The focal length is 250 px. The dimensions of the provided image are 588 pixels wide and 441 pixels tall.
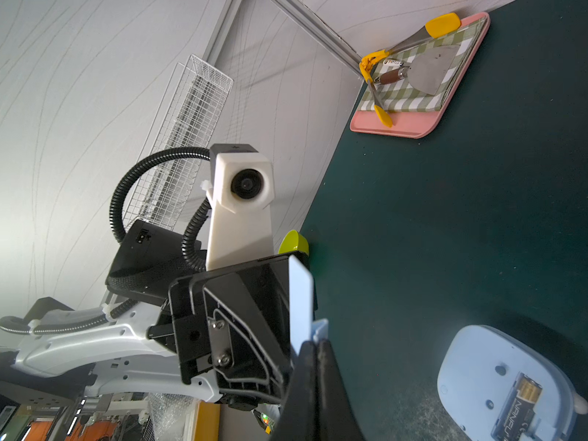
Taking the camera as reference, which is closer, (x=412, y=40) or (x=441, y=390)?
(x=441, y=390)

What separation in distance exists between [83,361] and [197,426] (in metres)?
0.503

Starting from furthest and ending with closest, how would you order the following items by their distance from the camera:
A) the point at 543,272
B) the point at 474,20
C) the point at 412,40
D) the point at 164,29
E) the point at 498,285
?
1. the point at 164,29
2. the point at 412,40
3. the point at 474,20
4. the point at 498,285
5. the point at 543,272

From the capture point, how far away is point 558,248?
23.0 centimetres

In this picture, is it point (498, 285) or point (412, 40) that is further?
point (412, 40)

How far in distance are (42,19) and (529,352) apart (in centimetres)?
90.6

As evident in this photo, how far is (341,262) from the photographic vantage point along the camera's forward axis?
519 mm

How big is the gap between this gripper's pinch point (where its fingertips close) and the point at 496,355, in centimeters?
22.6

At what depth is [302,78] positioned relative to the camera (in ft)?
2.211

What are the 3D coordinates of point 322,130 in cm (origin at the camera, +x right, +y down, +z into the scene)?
(8.8, -24.7, 72.0)

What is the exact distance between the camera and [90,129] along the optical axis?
57.3 centimetres

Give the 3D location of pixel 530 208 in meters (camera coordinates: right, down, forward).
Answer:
(0.267, -0.012, 0.261)

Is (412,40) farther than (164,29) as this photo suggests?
No

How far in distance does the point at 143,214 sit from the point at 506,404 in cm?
69.4

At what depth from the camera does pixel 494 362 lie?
0.216m

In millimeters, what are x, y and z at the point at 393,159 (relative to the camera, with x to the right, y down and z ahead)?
(204, -116, 487)

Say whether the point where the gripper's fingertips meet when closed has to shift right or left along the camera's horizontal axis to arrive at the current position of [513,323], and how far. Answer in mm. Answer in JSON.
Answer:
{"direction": "right", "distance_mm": 219}

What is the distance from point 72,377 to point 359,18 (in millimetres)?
815

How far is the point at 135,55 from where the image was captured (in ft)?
1.848

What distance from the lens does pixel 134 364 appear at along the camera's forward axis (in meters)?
0.385

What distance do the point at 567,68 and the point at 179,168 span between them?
0.701 meters

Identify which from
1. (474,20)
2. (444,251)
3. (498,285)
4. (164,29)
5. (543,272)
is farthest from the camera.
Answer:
(164,29)

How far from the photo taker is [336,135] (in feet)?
2.410

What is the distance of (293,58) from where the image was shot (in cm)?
65.6

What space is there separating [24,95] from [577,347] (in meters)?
0.927

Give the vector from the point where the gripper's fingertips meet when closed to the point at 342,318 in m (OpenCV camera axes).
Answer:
(0.086, 0.120, 0.362)

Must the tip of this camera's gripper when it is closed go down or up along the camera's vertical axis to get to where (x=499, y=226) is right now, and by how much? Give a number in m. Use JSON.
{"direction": "up", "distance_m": 0.042}
